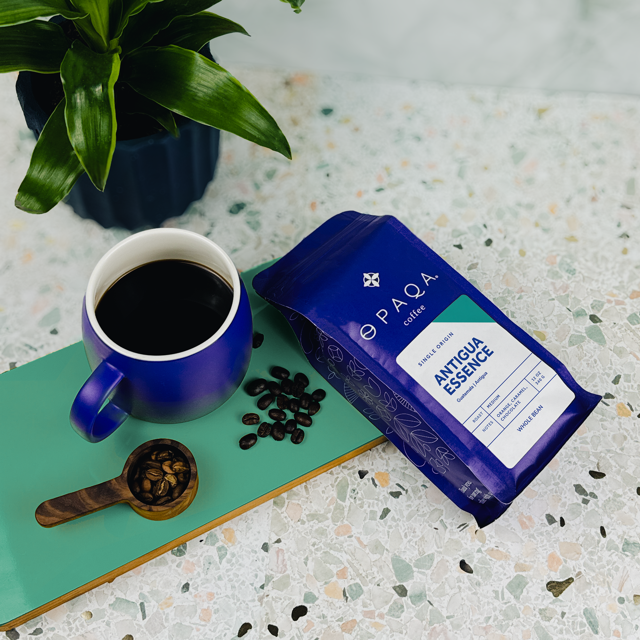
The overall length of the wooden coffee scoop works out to 0.103 meters.
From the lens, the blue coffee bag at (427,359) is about 0.621 meters away.
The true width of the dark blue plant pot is 0.135 meters.
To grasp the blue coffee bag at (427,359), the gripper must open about 0.107 meters.
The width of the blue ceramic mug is 0.135 meters.
